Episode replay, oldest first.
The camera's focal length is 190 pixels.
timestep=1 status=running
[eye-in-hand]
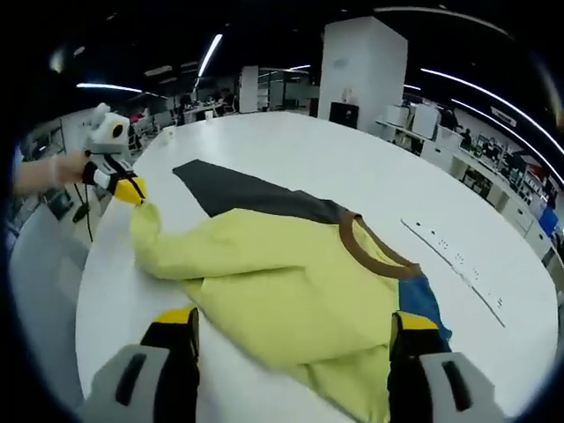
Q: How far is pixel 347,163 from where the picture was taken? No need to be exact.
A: 47 cm
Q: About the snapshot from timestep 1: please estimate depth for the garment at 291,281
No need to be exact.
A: 17 cm
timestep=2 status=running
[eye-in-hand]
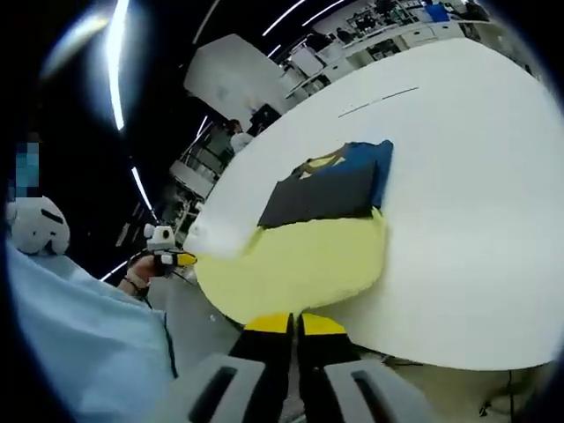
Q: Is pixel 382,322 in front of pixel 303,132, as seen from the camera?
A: Yes
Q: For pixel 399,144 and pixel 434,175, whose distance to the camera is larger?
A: Pixel 399,144
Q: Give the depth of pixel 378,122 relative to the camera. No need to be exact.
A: 35 cm
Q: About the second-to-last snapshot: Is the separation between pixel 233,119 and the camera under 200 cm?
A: Yes
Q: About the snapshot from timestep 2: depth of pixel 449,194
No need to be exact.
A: 16 cm
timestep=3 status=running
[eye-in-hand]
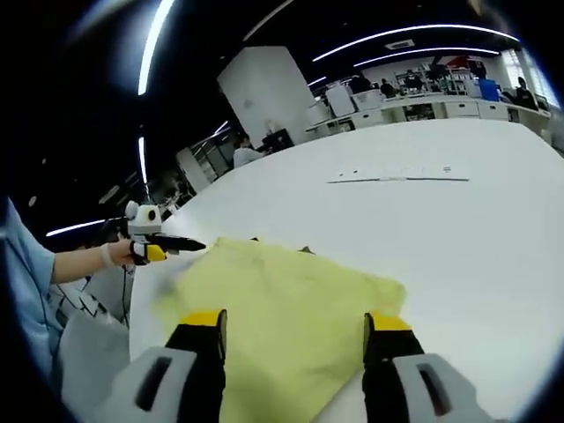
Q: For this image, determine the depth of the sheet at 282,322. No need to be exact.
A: 16 cm
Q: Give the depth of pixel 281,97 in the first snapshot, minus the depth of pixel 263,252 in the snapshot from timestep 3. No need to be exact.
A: 431 cm
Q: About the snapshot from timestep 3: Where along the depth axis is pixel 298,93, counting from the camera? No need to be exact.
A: 256 cm
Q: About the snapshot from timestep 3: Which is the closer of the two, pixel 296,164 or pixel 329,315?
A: Pixel 329,315
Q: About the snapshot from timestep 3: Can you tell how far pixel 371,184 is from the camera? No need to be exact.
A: 31 cm
